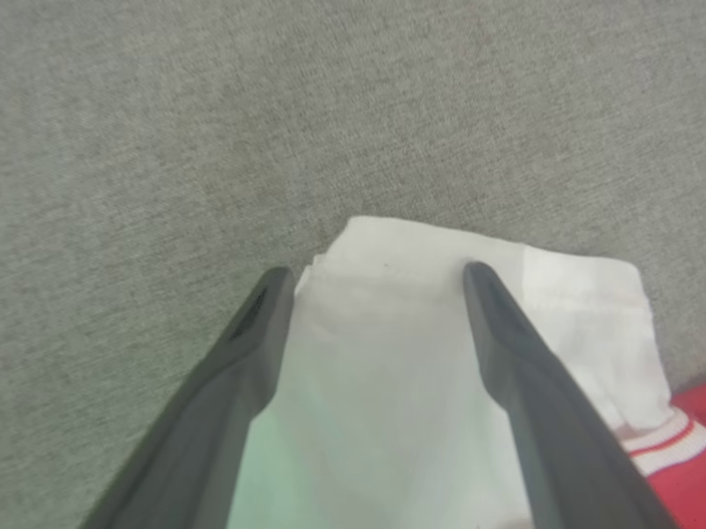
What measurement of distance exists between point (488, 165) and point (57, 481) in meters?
0.15

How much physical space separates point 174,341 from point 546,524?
4.07 inches

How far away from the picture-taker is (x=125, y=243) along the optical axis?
12.6cm

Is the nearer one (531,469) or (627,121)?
(531,469)

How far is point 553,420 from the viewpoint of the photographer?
0.07m

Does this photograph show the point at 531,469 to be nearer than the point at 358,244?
Yes

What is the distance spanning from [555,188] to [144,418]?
0.14 m

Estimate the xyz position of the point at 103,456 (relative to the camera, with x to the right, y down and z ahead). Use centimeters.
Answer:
(-6.8, 5.3, 12.6)

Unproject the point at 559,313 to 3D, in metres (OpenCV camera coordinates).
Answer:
(0.063, 0.015, 0.127)

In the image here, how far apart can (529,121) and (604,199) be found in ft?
0.12

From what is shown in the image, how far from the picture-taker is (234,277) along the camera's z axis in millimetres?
127

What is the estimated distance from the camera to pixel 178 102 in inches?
5.02

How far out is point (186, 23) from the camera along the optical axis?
129 mm

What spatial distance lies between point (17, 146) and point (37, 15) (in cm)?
4.0

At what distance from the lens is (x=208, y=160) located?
127mm

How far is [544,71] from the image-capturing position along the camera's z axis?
0.13 meters

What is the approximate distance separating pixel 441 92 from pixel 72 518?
162 millimetres

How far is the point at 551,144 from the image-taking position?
5.12 inches

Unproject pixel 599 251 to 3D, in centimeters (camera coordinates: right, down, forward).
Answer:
(7.9, -0.4, 13.1)

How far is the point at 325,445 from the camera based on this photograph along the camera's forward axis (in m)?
0.12

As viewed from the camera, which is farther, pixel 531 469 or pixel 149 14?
pixel 149 14
